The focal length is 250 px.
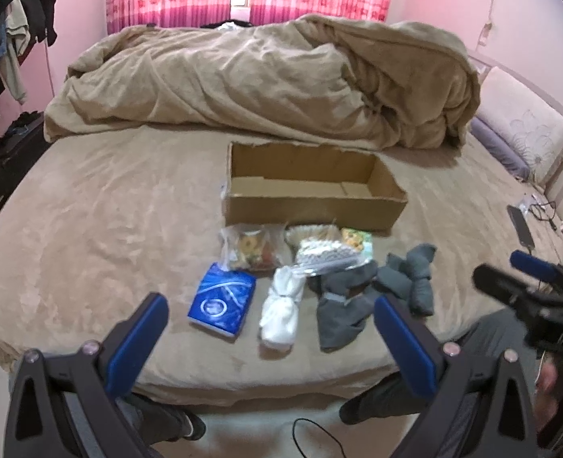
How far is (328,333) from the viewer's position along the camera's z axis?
0.256 meters

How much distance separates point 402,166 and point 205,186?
0.459 metres

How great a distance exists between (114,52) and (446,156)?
3.618ft

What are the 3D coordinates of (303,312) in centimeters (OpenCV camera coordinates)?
(2.7, 9.8, 27.8)

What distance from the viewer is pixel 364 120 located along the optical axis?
53.4cm

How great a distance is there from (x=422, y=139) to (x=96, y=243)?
82.2 cm

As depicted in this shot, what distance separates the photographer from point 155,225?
314 mm

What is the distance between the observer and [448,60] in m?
0.342

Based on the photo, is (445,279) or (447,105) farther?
(447,105)

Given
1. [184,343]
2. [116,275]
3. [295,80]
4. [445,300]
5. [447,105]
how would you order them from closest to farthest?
1. [184,343]
2. [116,275]
3. [445,300]
4. [295,80]
5. [447,105]

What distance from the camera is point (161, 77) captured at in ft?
1.408

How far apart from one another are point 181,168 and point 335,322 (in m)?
0.353

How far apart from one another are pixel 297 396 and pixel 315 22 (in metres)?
1.070

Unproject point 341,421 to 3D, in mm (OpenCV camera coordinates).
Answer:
(190, 579, 562)

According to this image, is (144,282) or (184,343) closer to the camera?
(184,343)

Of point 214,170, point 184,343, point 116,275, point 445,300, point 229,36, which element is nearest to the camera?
point 184,343

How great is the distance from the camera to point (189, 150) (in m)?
0.449

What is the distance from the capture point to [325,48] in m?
0.460

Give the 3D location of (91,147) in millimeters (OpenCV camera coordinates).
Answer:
(-442, -193, 428)

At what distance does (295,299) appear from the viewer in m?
0.255

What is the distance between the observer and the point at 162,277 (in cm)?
27.0

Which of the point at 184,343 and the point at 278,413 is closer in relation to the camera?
the point at 184,343

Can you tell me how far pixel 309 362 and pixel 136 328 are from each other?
0.737ft
